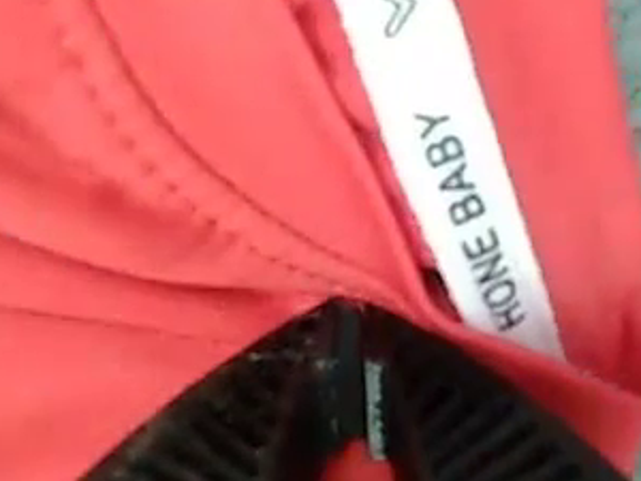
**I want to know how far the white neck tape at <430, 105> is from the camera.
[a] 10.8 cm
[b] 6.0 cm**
[a]

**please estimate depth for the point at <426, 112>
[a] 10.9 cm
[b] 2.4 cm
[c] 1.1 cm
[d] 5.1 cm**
[a]

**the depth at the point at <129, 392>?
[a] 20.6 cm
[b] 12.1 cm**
[b]

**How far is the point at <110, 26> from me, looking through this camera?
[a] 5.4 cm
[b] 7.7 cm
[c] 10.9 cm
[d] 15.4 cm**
[c]

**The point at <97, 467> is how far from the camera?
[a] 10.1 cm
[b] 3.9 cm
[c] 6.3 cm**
[a]

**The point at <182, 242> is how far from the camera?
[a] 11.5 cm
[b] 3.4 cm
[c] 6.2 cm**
[a]

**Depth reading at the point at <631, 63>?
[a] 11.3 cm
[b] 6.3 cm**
[a]

